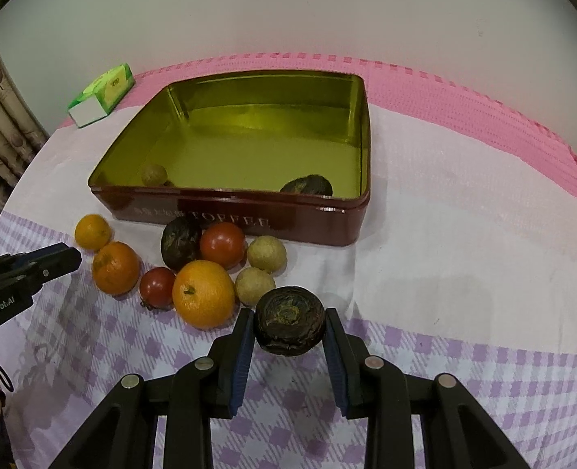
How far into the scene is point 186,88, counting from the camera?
roughly 0.256 m
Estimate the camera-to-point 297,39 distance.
roughly 0.336 m
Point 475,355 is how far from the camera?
roughly 0.124 m
